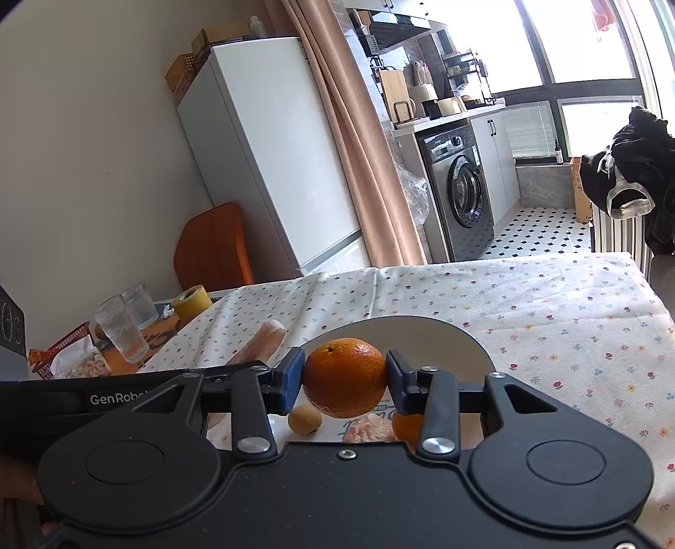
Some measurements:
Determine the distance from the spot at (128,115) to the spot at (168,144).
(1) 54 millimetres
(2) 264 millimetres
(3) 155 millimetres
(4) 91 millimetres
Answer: (2)
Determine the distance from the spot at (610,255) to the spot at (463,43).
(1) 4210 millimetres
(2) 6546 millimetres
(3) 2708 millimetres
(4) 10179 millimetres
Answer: (3)
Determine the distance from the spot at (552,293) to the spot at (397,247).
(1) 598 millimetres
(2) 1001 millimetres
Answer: (2)
